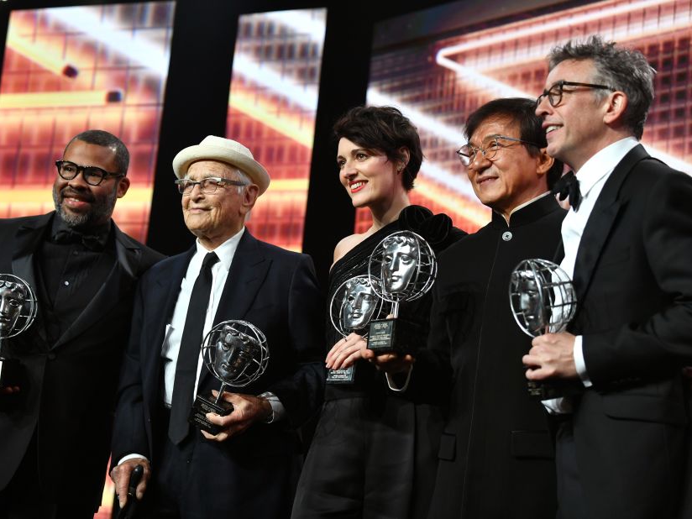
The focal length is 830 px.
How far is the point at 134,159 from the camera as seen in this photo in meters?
6.58

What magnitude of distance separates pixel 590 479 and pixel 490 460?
449 millimetres

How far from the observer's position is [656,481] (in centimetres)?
205

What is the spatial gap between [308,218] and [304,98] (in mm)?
956

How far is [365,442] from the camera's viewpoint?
9.63 feet

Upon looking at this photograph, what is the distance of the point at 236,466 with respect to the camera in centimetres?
309

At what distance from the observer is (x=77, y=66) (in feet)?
22.6

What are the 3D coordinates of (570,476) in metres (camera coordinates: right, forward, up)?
(0.61, 2.25, -0.59)

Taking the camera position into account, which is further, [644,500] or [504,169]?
[504,169]

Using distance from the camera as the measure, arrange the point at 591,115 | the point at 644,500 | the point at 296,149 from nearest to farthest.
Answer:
the point at 644,500, the point at 591,115, the point at 296,149

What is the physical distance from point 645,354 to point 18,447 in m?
2.52

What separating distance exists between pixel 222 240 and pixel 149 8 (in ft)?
13.3

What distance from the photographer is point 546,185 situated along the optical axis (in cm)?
297

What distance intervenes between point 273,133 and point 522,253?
3.91 meters

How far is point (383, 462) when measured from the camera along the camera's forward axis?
2883 mm

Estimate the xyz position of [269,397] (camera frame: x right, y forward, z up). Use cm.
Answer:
(-29, 313, -52)

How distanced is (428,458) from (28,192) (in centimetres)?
497

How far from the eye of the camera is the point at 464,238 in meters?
3.02

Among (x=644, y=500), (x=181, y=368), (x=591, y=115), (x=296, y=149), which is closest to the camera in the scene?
(x=644, y=500)

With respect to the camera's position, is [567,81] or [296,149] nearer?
[567,81]

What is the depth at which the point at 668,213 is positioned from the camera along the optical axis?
217 centimetres

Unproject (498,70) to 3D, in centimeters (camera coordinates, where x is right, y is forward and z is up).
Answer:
(100, 545, 124)

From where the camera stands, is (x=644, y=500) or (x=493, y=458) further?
(x=493, y=458)
